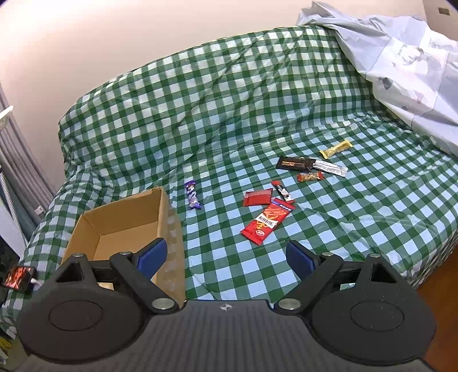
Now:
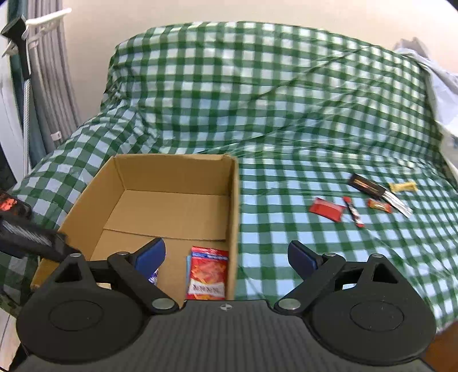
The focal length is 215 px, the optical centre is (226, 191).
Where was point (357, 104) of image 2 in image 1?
[269, 93]
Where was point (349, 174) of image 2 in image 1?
[277, 159]
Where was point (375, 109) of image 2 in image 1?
[288, 89]
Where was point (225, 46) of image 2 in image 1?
[138, 92]
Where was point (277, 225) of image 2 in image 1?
[214, 227]
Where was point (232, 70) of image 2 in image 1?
[150, 111]
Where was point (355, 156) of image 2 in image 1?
[285, 139]
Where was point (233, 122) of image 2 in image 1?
[167, 152]
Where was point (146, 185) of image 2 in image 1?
[112, 228]
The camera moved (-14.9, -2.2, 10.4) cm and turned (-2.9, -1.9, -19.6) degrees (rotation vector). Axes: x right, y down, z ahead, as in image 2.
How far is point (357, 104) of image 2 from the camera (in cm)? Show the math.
In image 1: (269, 93)
Lens distortion: too large to triangulate
Depth by eye ~ 58.0 cm
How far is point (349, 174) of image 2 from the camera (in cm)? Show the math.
In image 1: (277, 159)
Lens distortion: too large to triangulate
Depth by eye ~ 57.8 cm
